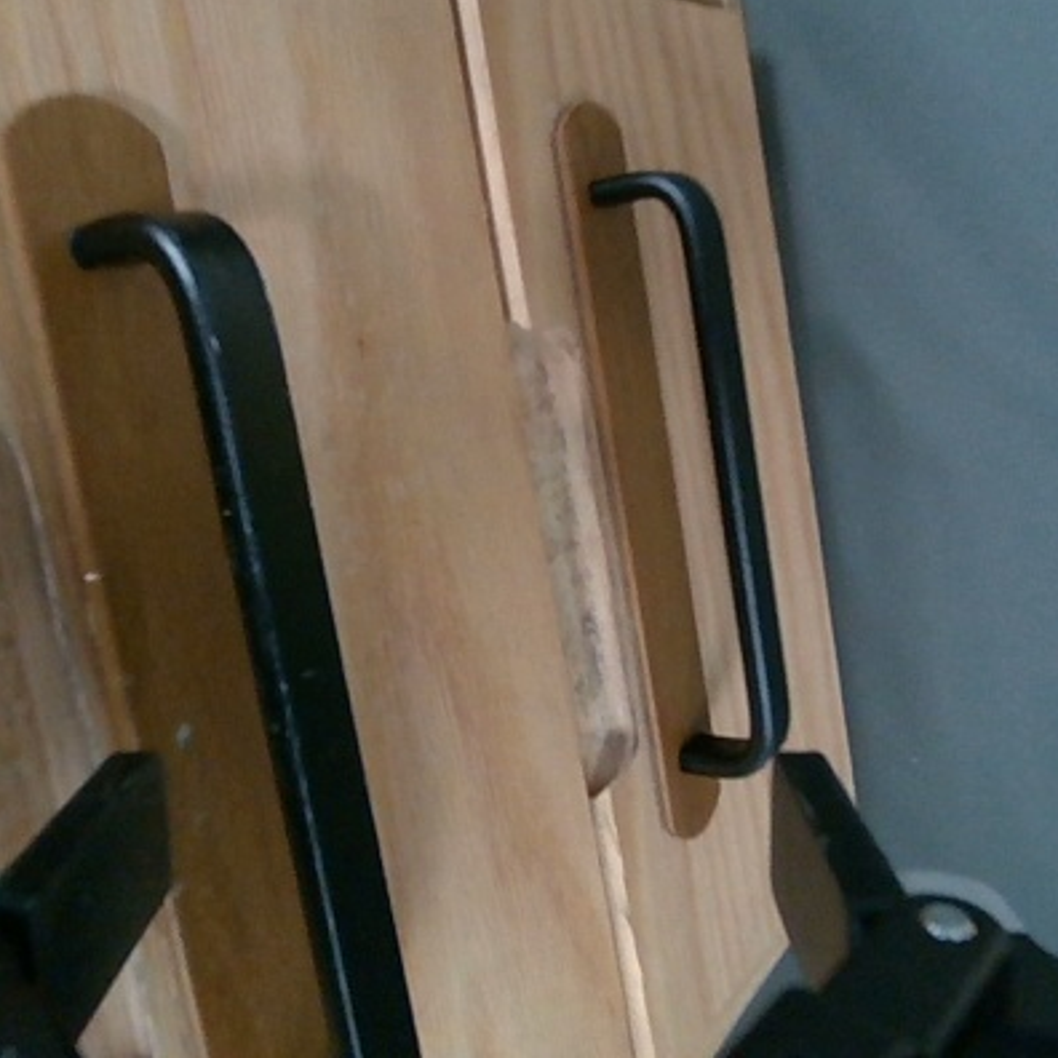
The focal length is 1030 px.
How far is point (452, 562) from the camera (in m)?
0.222
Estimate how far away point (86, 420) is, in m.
0.159
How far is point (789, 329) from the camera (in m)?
0.385
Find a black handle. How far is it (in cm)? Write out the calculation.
Pixel: (199, 255)
Edges: (150, 217), (397, 943)
Size in pixels = √((397 - 150)² + (943 - 217)²) = 767 px
Real size ≈ 11.5 cm
Depth = focal length · real size / size in pixels = 1030 · 11.5 / 767 = 15.4 cm
